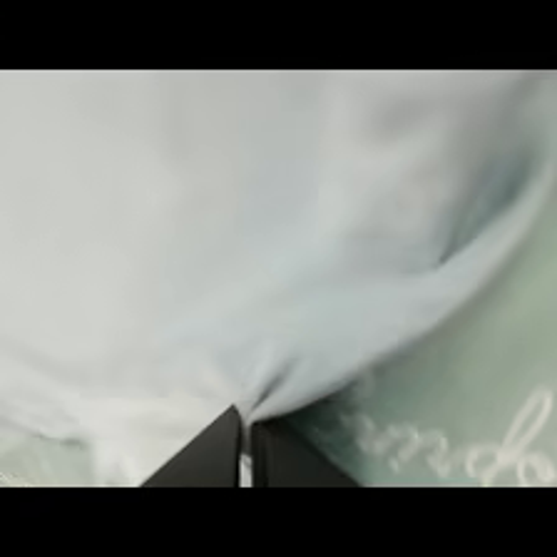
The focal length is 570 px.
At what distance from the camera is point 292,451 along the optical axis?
0.152 metres

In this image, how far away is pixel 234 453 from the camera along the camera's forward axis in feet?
0.518

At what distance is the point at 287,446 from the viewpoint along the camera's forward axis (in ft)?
0.512

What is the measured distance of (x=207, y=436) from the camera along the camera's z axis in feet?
0.537
